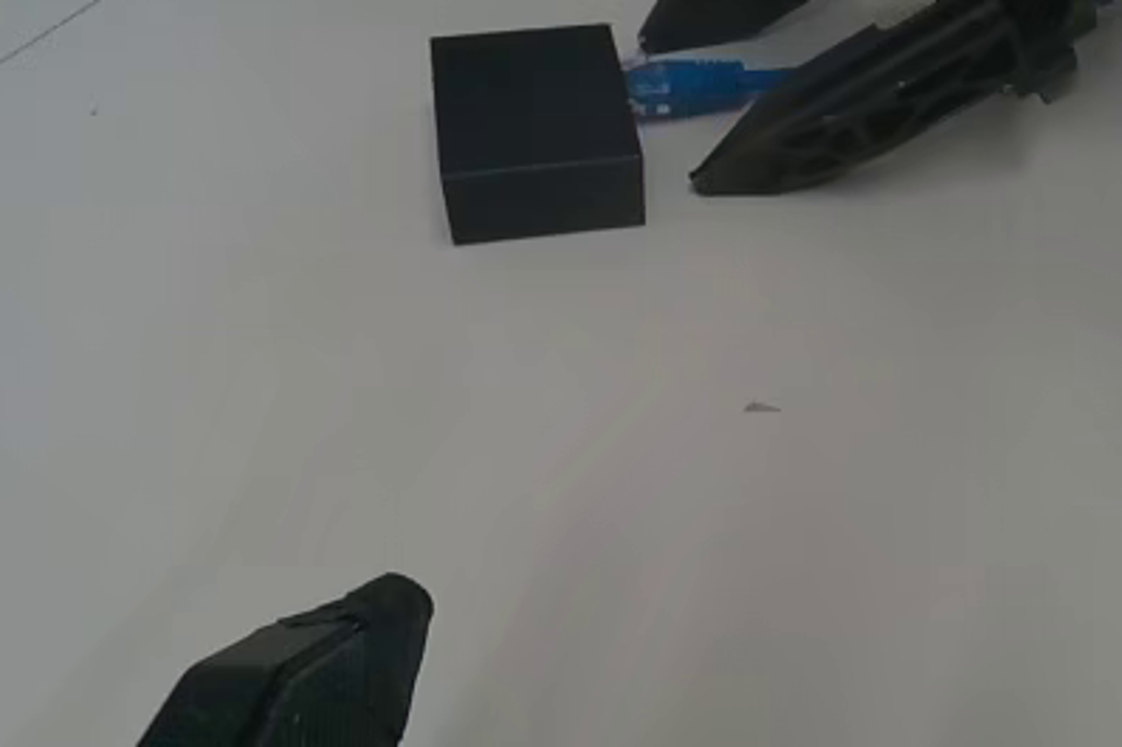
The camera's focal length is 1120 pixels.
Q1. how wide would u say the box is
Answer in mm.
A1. It measures about 46 mm.

